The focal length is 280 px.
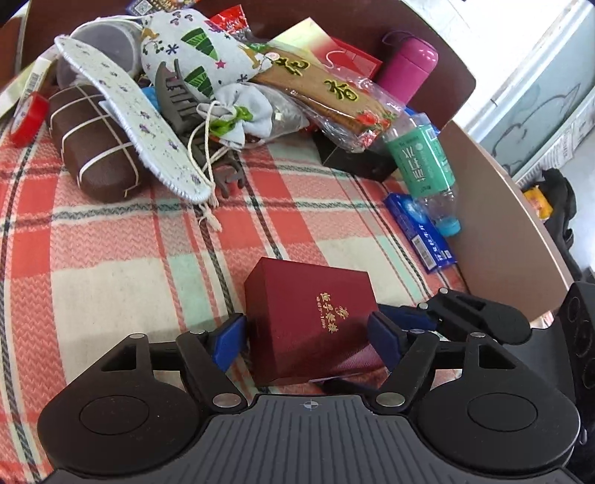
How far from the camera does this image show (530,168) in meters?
1.162

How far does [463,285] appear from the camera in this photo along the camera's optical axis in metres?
0.323

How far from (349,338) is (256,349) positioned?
5.1cm

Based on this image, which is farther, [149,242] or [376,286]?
[376,286]

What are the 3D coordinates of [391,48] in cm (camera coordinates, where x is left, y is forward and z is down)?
(-13.7, 35.6, -33.9)

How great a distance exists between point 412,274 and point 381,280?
0.053 m

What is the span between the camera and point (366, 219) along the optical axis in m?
0.295

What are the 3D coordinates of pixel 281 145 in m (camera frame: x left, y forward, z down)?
(0.031, 0.299, -0.121)

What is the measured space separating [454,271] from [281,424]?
1.119 ft

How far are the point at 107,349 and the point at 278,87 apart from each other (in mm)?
256

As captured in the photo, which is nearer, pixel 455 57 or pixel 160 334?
pixel 160 334

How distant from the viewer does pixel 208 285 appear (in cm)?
16.4

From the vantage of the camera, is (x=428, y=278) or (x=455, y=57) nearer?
(x=428, y=278)

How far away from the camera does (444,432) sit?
0.046 metres

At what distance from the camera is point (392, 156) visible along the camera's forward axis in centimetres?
31.6

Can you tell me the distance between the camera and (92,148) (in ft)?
0.444

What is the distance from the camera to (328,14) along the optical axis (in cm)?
28.5

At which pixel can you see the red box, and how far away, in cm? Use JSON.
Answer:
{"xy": [308, 319], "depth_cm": 13.9}
